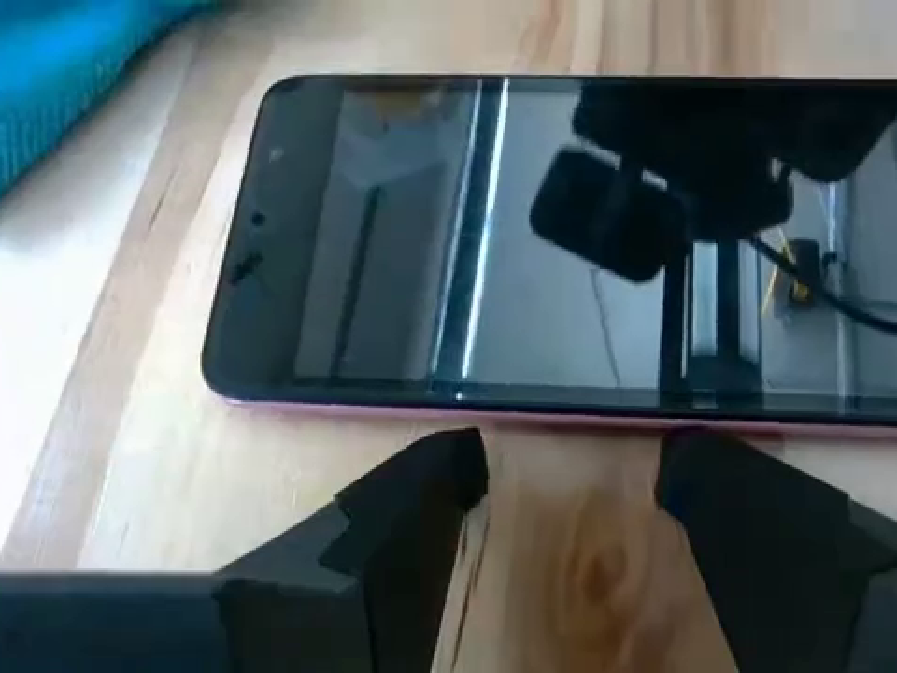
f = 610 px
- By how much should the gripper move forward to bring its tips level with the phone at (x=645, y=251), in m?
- Estimated 0.010 m.
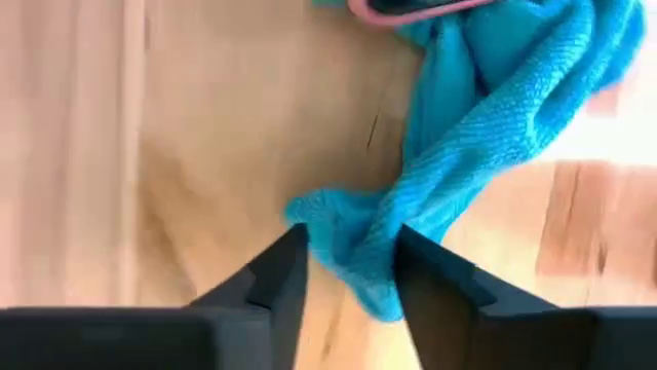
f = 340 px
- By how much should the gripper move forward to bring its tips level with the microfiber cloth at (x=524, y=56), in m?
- Estimated 0.025 m.
